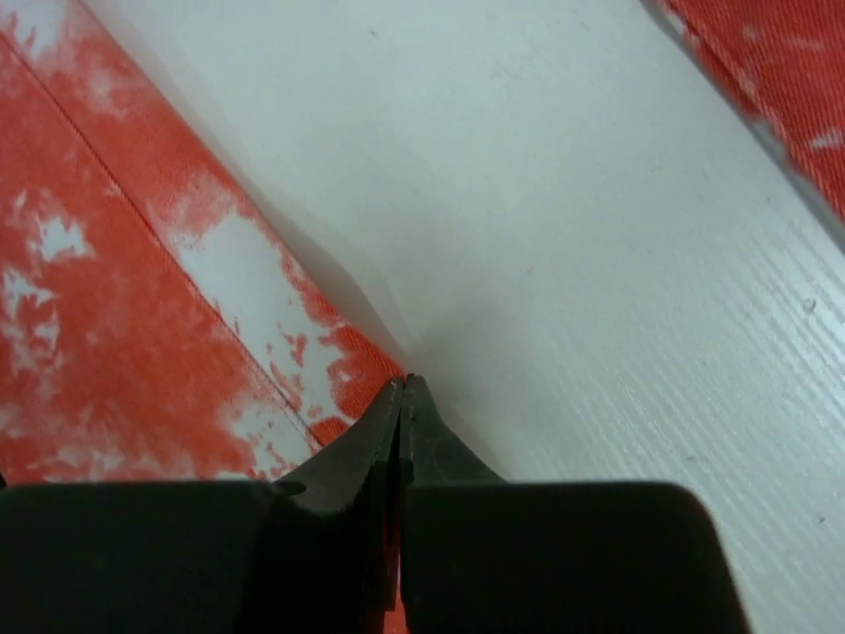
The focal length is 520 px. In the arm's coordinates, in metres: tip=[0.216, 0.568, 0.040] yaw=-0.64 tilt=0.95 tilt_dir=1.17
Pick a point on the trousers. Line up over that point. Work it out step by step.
Trousers: at (119, 264)
Spot straight below the gripper: (406, 388)
Offset right in the image ~ -0.101 m
Offset up in the image ~ 0.041 m
Image right, in the arm's axes = (cos(yaw), sin(yaw)) = (cos(-0.64), sin(-0.64)) = (0.802, -0.597)
Image up, in the arm's axes = (-sin(yaw), cos(yaw)) = (0.597, 0.802)
Move = offset right * image right + offset up * image up = -0.101 * (0.802, -0.597) + 0.041 * (0.597, 0.802) = (-0.057, 0.093) m
New position = tip + move = (0.216, 0.568) + (-0.057, 0.093) = (0.159, 0.661) m
Length of the move = sqrt((-0.057)**2 + 0.093**2) = 0.109 m
Lined up before moving (within 0.02 m)? 0.109 >= 0.02, so no
